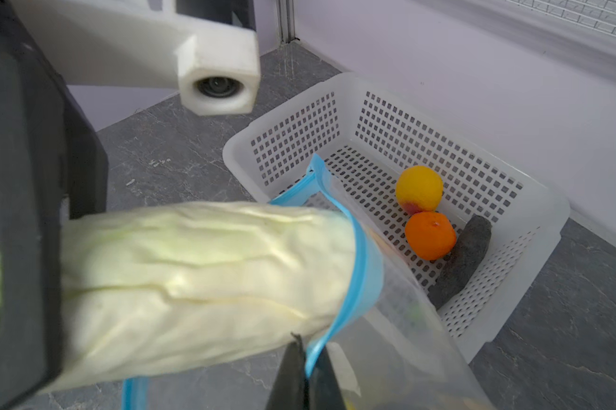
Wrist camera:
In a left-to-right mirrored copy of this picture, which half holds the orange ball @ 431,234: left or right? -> Left.
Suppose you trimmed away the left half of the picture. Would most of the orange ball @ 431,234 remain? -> Yes.
